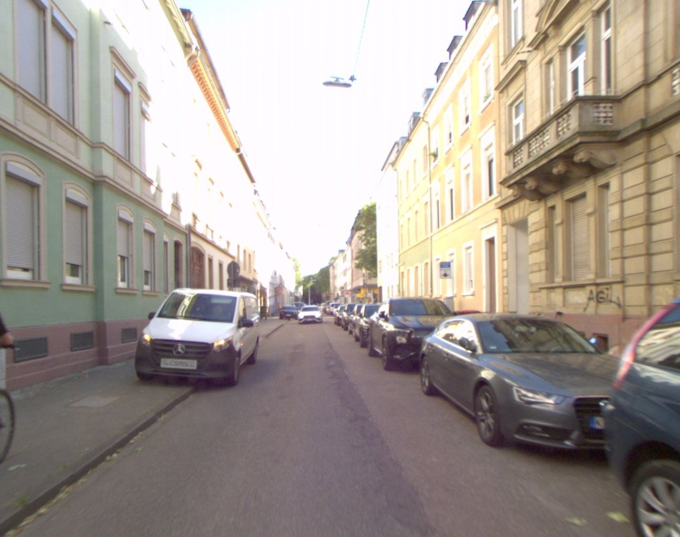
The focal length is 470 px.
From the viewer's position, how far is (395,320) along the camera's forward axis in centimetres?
1120

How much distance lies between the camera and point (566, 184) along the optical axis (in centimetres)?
1228

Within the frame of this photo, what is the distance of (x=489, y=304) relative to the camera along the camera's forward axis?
18107 millimetres

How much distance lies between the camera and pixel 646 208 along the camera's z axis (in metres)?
9.42

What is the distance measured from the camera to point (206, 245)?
22.5m

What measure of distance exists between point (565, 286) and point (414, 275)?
18.6 metres

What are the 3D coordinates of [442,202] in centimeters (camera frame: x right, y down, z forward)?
(498, -318, 2423)

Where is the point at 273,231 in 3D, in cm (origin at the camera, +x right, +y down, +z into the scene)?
(-880, -460, 6064)

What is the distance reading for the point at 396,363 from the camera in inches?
400

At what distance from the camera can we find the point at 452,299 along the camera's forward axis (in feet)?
68.5

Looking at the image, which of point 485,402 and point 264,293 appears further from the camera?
point 264,293

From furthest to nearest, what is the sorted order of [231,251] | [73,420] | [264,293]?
[264,293]
[231,251]
[73,420]

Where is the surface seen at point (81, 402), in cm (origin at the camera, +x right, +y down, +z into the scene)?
(-424, 219, 730)

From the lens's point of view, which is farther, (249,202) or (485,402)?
(249,202)

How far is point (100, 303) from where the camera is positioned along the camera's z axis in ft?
34.8

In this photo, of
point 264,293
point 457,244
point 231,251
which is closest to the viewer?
point 457,244

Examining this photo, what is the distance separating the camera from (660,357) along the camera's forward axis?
3.01 meters

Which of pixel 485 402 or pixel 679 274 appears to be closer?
pixel 485 402

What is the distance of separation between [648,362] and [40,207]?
9550 millimetres

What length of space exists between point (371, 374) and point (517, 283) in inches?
301

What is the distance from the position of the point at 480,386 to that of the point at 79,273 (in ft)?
29.7

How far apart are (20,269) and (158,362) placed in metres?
2.99

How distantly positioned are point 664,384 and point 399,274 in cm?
3288
